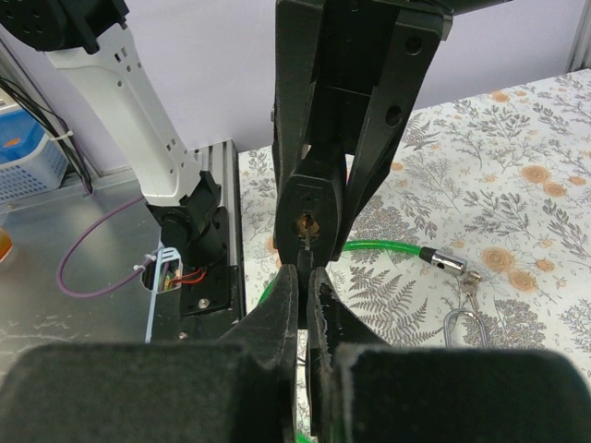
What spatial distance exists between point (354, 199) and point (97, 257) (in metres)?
0.59

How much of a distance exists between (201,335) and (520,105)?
67.3cm

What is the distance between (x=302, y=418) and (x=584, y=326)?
0.47 metres

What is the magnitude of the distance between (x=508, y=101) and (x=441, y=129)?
0.15 metres

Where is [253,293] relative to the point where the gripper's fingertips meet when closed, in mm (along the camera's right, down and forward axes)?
(-61, 80, 401)

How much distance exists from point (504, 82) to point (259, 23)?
518mm

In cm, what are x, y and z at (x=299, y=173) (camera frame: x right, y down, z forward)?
(0.2, -2.2, 18.2)

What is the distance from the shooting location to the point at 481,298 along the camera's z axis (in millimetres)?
473

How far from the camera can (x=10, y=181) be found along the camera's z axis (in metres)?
0.78

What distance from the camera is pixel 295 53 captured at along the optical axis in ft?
0.61

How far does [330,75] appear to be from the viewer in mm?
208

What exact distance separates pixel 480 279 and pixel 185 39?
59.5cm

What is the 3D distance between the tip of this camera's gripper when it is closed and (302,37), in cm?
10.8

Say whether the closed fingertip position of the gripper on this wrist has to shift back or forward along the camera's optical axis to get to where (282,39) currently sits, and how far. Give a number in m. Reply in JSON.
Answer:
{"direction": "forward", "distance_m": 0.034}

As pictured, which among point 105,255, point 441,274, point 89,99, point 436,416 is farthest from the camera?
point 105,255

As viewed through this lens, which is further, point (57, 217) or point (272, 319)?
point (57, 217)

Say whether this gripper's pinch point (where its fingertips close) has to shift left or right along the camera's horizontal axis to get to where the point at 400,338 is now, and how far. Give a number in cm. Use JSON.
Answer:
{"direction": "right", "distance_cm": 11.9}

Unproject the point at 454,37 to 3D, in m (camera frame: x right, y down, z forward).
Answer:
(0.298, -0.345, 0.737)

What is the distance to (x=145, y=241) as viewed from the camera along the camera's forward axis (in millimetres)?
668

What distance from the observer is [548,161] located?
0.60 m

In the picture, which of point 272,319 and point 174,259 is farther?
point 174,259

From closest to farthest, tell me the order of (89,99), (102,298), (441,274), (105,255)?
(89,99)
(441,274)
(102,298)
(105,255)

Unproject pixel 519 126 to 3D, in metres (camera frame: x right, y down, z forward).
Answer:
(0.388, -0.164, 0.677)

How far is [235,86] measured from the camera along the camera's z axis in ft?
2.46

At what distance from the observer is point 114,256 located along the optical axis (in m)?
0.66

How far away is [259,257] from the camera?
0.59 metres

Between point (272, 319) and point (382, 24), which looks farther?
point (382, 24)
